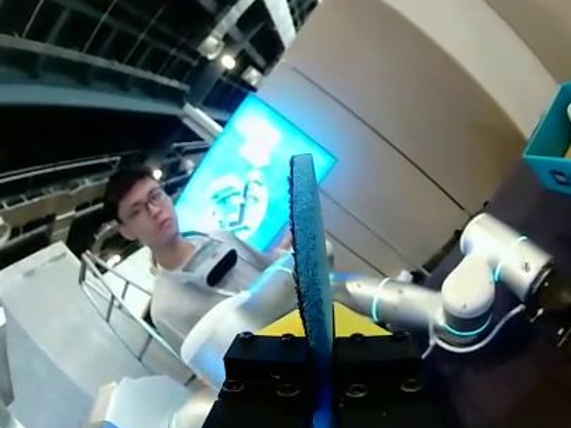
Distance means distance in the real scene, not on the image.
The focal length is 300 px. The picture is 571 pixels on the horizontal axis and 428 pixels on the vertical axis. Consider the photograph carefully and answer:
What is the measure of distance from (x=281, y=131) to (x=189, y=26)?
18.233 feet

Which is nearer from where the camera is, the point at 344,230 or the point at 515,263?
the point at 515,263

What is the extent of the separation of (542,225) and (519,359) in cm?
35.8

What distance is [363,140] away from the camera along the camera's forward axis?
1.858 m

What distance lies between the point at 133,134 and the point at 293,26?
453.7 cm

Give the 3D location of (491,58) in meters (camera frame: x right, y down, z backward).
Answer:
(1.253, -0.966, -1.327)

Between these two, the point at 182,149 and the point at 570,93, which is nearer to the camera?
the point at 570,93

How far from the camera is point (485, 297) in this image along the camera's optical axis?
0.397m

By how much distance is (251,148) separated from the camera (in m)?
1.690

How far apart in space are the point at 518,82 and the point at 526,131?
1.144ft

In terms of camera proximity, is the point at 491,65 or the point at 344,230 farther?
the point at 344,230

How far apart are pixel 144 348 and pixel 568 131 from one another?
243.7 cm

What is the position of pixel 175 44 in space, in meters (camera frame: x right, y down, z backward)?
(-2.549, -3.645, -5.464)

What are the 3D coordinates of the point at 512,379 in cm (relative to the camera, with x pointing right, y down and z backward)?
(43.0, 34.4, -39.1)

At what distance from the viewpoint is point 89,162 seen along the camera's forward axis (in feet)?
17.738

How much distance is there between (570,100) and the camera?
0.505m

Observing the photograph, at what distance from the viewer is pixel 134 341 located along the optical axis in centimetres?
173.4

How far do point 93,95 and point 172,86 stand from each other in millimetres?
2234

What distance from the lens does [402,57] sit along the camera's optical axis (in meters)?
1.457

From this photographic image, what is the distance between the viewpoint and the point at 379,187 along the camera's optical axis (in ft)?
6.364

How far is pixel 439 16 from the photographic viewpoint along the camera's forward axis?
4.261 ft

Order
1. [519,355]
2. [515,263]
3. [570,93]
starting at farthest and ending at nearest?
[570,93] > [519,355] > [515,263]

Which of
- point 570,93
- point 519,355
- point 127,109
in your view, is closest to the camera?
point 519,355
